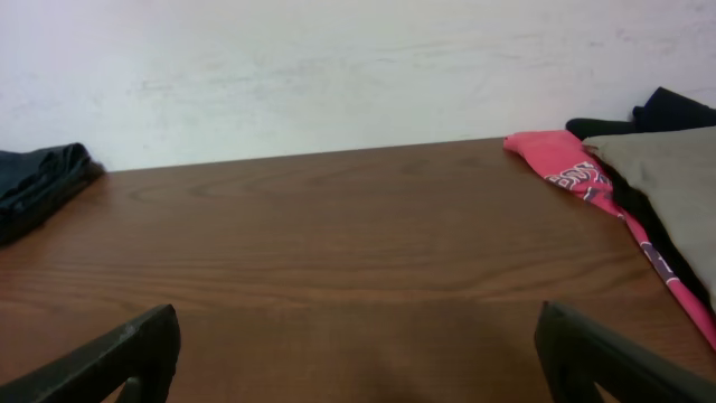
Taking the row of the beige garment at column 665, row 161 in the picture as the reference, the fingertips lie below it.
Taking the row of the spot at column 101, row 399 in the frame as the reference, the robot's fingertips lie above it.
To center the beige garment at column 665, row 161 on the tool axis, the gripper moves 331 millimeters right and 52 millimeters down.
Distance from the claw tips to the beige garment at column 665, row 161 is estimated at 449 millimeters.
